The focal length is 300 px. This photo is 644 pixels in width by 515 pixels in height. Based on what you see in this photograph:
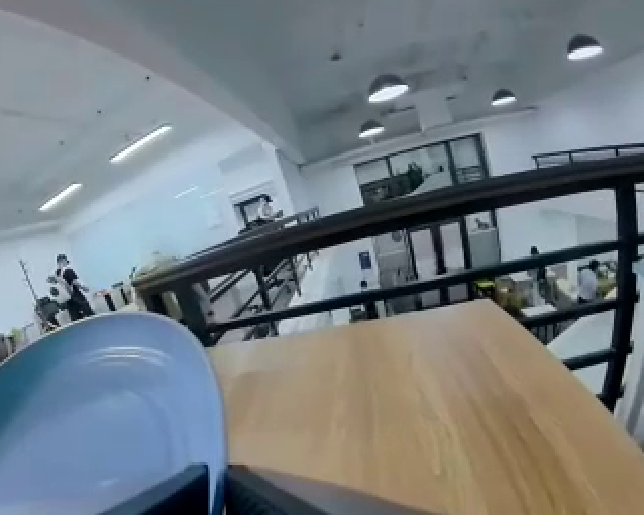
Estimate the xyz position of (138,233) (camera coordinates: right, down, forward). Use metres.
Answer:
(-3.382, -0.582, 5.069)

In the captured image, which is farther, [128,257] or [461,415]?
[128,257]

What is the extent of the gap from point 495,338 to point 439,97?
21.251 ft

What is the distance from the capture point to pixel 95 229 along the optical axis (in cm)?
497.1

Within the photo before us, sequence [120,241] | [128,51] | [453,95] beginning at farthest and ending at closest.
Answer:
[453,95]
[120,241]
[128,51]

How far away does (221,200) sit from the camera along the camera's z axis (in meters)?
5.183

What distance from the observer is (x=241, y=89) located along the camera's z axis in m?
2.730

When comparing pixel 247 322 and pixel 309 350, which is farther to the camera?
pixel 247 322

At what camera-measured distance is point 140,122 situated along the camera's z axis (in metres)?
4.414

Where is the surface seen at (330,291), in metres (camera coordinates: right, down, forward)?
(0.107, 0.421, 3.867)

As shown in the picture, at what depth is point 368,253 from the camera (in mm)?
7347

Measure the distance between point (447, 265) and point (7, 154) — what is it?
29.501ft

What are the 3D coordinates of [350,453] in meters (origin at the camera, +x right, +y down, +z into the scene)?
(0.049, 0.242, 0.346)

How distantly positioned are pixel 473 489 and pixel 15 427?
0.418 metres

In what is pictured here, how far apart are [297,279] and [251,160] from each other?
106.15 inches

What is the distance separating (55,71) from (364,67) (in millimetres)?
4473

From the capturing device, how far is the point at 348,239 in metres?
0.838

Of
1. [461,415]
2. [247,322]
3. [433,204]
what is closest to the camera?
[461,415]

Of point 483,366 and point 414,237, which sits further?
point 414,237

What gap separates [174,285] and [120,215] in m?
5.380

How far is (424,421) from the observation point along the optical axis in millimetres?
383

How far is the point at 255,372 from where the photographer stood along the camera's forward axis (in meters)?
0.608

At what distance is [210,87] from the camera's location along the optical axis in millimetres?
2111
